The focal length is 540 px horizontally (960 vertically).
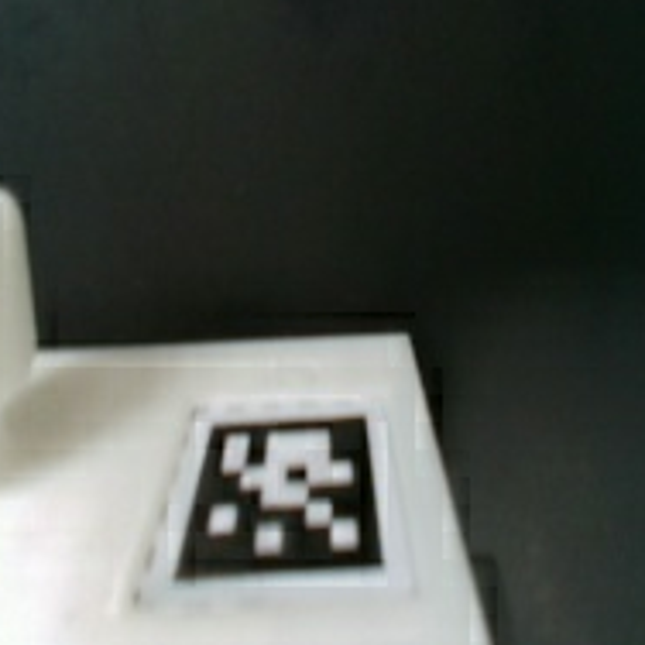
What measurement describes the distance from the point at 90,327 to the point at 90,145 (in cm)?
1.7

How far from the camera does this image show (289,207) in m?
0.091

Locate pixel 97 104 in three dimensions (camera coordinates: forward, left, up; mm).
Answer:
(88, 36, 20)

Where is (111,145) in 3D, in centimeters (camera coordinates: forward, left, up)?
(8.9, 3.4, 1.6)

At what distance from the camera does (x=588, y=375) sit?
0.315ft

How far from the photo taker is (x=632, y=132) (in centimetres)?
8.9

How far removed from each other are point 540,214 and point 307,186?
40mm

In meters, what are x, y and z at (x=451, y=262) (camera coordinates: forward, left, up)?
(0.092, -0.022, 0.006)

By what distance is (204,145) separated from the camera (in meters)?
0.089

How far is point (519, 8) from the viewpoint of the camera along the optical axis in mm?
86

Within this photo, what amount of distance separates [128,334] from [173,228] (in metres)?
0.013

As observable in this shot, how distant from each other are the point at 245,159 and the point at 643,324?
0.071 m

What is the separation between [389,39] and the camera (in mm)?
86

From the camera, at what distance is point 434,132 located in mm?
89

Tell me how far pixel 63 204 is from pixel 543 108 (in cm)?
7.9

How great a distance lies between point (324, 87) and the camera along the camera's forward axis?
88mm

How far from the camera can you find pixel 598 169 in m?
0.090

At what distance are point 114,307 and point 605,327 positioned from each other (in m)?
0.085
